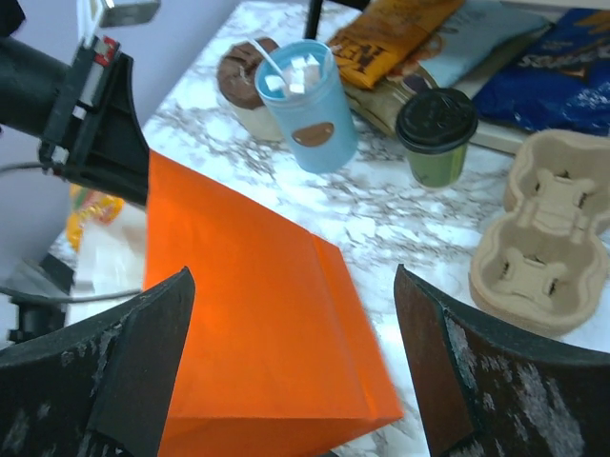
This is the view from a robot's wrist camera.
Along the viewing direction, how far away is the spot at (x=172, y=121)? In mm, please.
Approx. 759 mm
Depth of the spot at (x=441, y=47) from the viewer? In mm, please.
Approx. 525 mm
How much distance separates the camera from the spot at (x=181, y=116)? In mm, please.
Approx. 757 mm
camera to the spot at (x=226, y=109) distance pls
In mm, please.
Approx. 721 mm
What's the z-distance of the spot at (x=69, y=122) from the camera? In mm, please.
Approx. 243 mm
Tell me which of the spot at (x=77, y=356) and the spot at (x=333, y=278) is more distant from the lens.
The spot at (x=333, y=278)
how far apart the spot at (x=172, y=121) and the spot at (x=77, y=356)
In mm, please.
Approx. 763 mm
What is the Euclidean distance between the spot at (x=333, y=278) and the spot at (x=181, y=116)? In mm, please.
Approx. 528 mm
